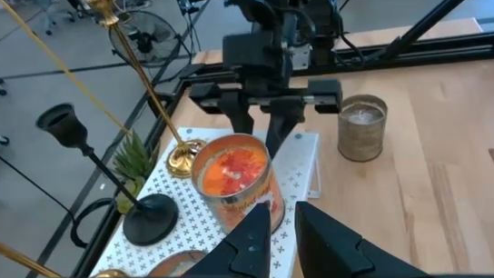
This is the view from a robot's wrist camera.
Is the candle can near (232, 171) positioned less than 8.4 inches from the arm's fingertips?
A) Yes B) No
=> A
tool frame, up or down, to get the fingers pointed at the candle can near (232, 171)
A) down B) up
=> A
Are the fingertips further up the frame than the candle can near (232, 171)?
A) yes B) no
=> B
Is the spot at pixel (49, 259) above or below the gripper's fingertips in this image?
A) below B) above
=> A
